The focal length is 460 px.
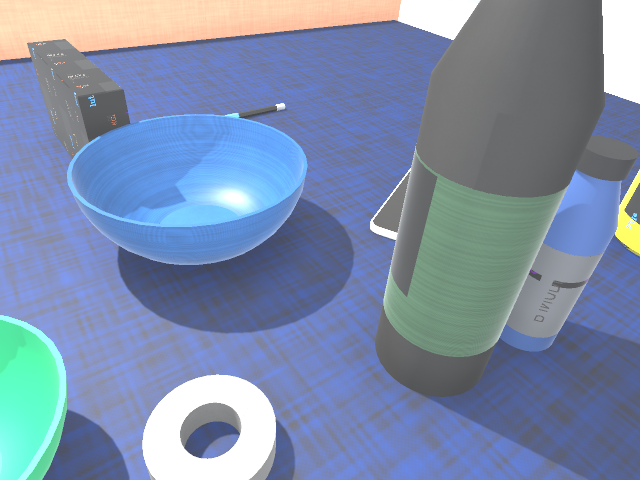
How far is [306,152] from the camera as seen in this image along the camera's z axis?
21.62 inches

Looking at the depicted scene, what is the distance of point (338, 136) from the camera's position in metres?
0.590

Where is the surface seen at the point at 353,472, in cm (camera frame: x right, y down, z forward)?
(1.8, 12.7, 25.3)

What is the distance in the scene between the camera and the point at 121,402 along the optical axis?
0.907 feet

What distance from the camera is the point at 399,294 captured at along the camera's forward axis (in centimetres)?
27.0

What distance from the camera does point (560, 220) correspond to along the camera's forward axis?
0.271m

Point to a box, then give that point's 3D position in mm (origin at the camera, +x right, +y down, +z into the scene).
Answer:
[76,94], at (-200, -120, 380)

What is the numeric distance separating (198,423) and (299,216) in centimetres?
22.4

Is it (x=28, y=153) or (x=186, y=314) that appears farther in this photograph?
(x=28, y=153)

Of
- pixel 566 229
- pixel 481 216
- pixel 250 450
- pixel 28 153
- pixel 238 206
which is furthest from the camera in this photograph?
pixel 28 153

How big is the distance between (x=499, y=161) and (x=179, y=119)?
0.330 m

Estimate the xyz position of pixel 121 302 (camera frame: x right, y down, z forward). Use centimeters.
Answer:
(-14.6, 4.6, 34.0)

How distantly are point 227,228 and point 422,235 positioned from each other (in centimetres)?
13.7

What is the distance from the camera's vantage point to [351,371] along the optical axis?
30.5cm

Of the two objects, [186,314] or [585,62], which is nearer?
[585,62]

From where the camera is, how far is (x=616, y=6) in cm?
211.0

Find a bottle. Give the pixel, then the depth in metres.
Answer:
(571, 245), 0.273 metres

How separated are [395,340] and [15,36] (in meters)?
0.781

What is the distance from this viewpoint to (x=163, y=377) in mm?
292
